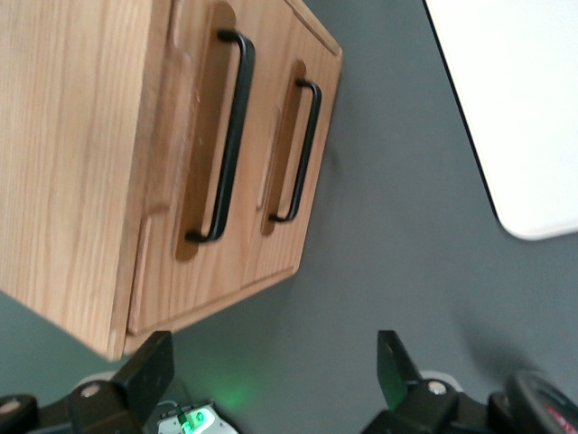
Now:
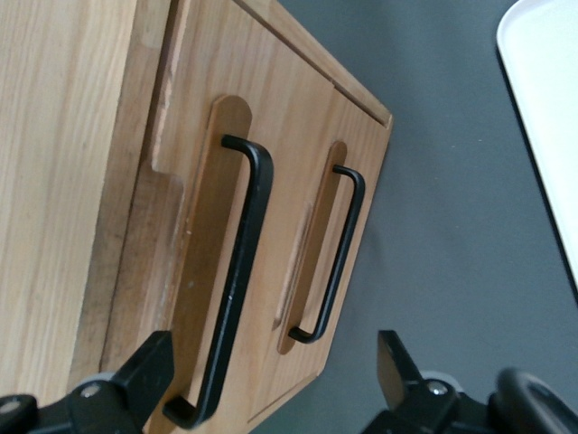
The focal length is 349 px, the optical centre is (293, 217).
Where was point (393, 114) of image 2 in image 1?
[342, 49]
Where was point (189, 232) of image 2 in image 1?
[198, 100]
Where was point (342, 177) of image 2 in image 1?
[303, 89]
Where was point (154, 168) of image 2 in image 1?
[176, 45]
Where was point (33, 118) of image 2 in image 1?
[78, 18]
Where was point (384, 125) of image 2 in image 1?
[335, 56]
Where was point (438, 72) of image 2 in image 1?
[377, 11]
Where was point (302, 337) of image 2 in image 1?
[279, 220]
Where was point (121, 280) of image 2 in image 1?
[157, 125]
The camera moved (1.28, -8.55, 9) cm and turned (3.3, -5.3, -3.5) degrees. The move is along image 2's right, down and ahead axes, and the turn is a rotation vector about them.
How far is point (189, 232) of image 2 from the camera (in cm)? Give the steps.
Match in image 1: (198, 100)
Lens distortion: small
Corrected for the turn = (198, 100) rotated by (-3.3, 5.3, 3.5) degrees = (240, 120)
Shift in y = 120 - 232 = -112 px
Pixels from centre = 120 - 217 = -97 px
Depth = (focal length * move down - pixels from centre * move ahead) / shift = (349 * (-8.55) - (-97) * 9) / (-112) = (-2983.95 - (-873)) / (-112) = -2110.95 / (-112) = 18.8 cm
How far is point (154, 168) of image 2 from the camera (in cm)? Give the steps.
Match in image 1: (176, 45)
Lens distortion: small
Corrected for the turn = (176, 45) rotated by (-3.3, 5.3, 3.5) degrees = (223, 68)
Shift in y = 68 - 168 = -100 px
Pixels from centre = 68 - 217 = -149 px
Depth = (focal length * move down - pixels from centre * move ahead) / shift = (349 * (-8.55) - (-149) * 9) / (-100) = (-2983.95 - (-1341)) / (-100) = -1642.95 / (-100) = 16.4 cm
